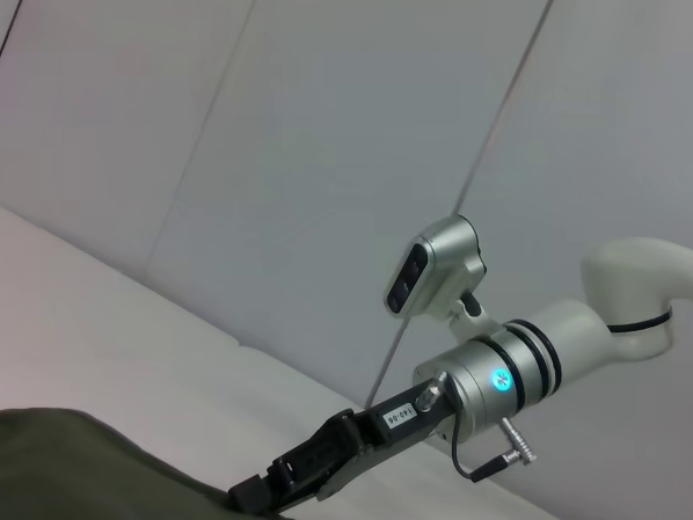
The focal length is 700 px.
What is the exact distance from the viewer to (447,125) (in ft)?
2.830

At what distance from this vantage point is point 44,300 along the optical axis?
0.754 m

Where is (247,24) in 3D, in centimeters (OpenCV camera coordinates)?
(-13.7, -32.5, 97.6)

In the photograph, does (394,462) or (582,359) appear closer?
(582,359)

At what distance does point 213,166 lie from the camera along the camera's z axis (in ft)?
3.237

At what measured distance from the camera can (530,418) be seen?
0.818m

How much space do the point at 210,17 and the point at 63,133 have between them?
0.294 metres

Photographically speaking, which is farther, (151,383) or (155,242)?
(155,242)

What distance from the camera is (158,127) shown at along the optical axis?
1022 mm

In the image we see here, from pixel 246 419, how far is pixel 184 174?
45.1 cm

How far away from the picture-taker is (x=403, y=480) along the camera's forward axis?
0.698 m

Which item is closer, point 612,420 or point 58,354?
point 58,354

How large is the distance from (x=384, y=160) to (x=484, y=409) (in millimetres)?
450

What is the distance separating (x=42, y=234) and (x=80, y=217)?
60 mm

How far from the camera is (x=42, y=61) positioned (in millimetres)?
1091

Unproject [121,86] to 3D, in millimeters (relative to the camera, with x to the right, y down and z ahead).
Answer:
(-334, -258, 1045)

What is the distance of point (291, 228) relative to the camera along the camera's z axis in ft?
3.075
